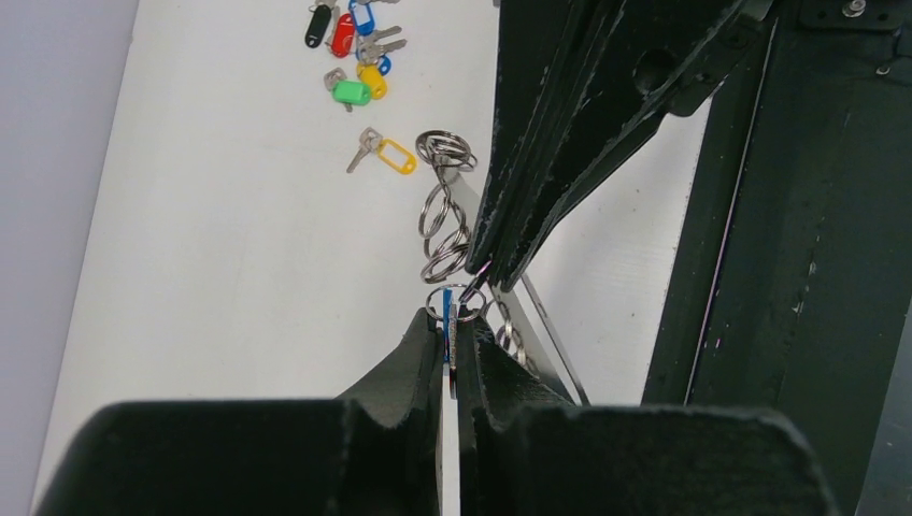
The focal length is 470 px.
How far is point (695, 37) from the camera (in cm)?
9.1
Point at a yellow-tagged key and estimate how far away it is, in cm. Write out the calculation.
Location: (369, 74)
Opposite edges: (363, 64), (383, 95)
Size in pixels = √((383 - 363)² + (95 - 64)²) = 37 px
Real size ≈ 4.0 cm
Distance from the camera = focal length × real size / size in pixels = 470 × 4.0 / 37 = 50.8 cm
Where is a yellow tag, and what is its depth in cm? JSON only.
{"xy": [407, 171], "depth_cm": 47.8}
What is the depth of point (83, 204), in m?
0.60
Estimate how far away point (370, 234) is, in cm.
48.9
